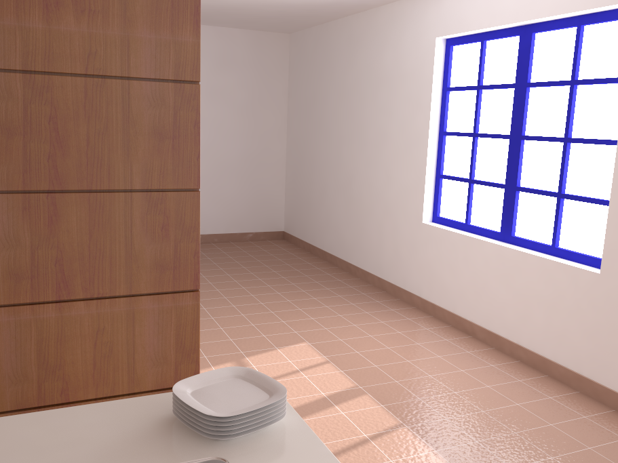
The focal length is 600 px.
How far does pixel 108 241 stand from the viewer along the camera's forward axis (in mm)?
2212

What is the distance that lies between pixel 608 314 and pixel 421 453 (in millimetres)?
1368

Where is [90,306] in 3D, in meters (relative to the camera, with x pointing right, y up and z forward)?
(-0.81, -0.28, 2.23)

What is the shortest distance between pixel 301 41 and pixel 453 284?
3.71m

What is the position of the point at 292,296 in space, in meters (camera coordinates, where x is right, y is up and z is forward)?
(-0.14, -0.56, 5.14)

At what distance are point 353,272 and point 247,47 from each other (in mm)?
3003

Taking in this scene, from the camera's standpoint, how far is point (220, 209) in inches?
286

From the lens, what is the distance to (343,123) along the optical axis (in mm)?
6045

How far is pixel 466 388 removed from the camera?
3.45 meters

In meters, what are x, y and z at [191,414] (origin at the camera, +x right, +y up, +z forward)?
(-0.25, -0.39, 1.28)

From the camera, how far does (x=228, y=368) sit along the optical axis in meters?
1.48

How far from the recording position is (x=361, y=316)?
4669 millimetres

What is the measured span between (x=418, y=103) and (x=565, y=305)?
2056 millimetres

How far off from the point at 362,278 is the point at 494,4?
2.74 metres

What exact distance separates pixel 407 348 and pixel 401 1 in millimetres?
2875

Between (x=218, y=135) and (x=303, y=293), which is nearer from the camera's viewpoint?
(x=303, y=293)

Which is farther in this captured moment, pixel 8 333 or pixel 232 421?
pixel 8 333

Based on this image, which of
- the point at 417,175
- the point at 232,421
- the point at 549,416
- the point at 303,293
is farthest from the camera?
the point at 303,293

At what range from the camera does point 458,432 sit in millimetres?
2948

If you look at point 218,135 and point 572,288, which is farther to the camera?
point 218,135

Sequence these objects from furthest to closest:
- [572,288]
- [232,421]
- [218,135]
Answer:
[218,135] → [572,288] → [232,421]

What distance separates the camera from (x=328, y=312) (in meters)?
4.76

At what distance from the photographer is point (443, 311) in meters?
4.62
